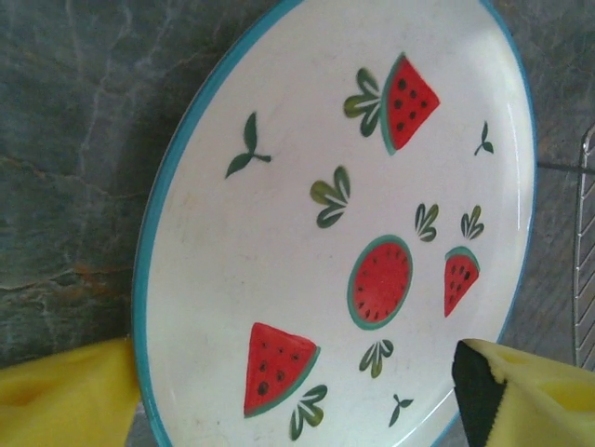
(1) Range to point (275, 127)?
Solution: 106 mm.
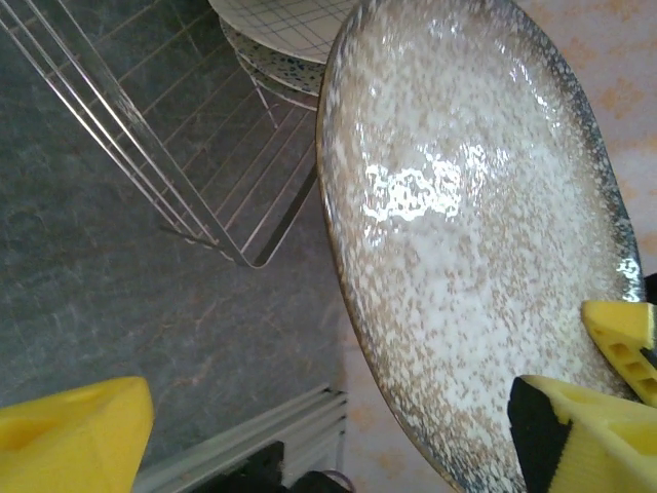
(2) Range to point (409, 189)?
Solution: 170 mm.
